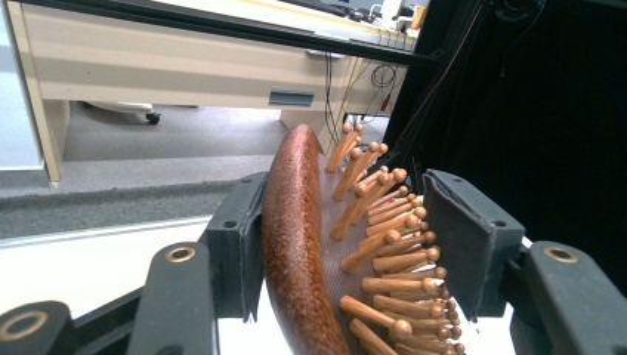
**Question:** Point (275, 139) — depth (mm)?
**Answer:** About 1833 mm from the camera.

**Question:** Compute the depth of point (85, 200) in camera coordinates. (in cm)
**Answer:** It's roughly 111.9 cm from the lens.

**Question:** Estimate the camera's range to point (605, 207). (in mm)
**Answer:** 1008 mm, roughly.

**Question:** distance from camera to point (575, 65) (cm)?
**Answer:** Roughly 104.9 cm from the viewpoint.

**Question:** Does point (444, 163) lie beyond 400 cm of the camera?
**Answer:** no

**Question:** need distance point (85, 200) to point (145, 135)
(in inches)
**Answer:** I'd say 19.8 in.

